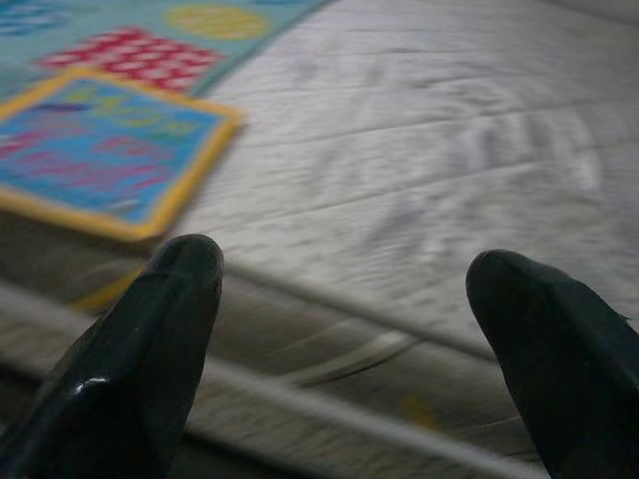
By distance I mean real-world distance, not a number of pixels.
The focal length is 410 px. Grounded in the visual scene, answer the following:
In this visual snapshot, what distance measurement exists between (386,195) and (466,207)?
7.6 cm

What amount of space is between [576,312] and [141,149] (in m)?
0.330

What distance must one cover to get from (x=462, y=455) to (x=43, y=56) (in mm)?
520

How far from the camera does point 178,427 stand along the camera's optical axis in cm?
7.7

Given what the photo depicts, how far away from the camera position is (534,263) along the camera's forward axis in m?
0.088

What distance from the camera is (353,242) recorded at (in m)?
0.309

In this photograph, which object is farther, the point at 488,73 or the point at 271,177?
the point at 488,73

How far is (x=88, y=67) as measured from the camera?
41.4 cm

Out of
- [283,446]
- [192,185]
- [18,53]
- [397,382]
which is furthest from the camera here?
[18,53]

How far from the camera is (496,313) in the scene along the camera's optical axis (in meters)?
0.090

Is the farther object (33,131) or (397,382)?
(33,131)

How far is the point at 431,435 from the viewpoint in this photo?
0.273 m

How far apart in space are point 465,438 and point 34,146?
0.370 metres

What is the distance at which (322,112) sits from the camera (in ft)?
1.494

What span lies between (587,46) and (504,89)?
526mm

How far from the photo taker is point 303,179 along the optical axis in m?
0.357

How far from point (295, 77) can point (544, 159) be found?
31.5cm

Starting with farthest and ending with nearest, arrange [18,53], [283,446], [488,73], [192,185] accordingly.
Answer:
[488,73], [18,53], [283,446], [192,185]

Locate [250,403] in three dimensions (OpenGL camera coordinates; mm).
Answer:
(-53, -123, -300)

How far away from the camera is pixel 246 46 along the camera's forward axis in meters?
0.537

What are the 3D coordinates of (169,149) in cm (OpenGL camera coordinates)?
(-12.5, 7.3, -33.4)

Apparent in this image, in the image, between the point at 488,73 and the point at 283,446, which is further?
the point at 488,73

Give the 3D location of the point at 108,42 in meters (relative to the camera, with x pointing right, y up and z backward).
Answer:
(-0.242, 0.223, -0.463)
